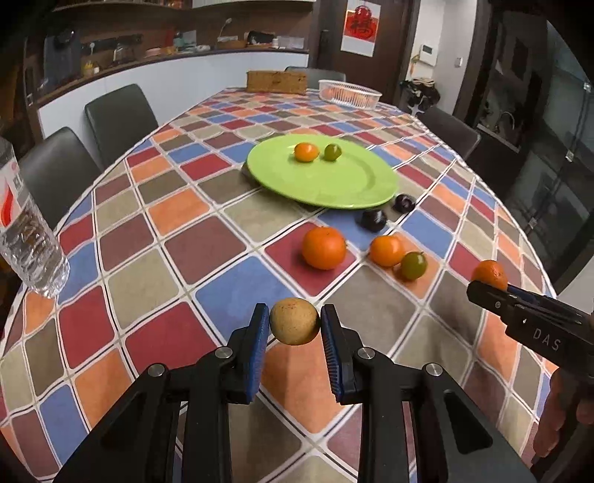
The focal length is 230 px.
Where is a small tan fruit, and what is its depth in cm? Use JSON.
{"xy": [294, 321], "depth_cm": 10.9}
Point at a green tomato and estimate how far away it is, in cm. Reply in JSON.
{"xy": [413, 265], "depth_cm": 19.1}
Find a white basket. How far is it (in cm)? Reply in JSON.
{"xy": [349, 93], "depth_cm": 65.2}
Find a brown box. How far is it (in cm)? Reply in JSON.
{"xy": [276, 81], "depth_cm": 72.8}
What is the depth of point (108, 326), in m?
0.14
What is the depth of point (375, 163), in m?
0.33
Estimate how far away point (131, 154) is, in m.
0.35
